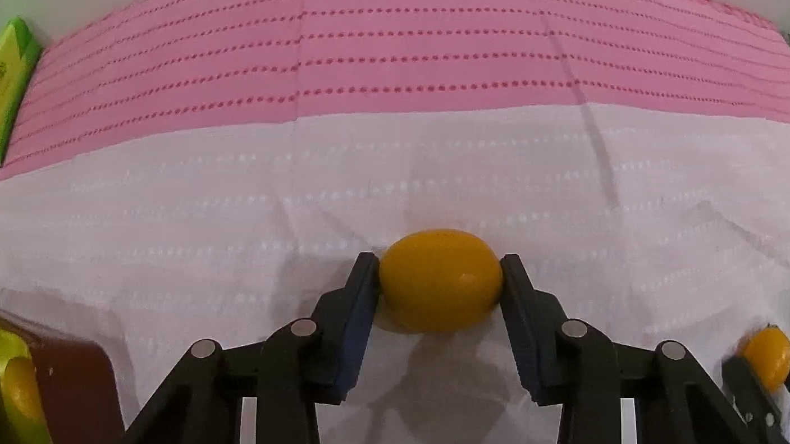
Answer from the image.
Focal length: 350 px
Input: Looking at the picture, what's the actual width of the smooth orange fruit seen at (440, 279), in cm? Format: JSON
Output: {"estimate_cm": 3.7}
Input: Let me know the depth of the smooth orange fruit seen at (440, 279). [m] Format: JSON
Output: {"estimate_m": 0.095}
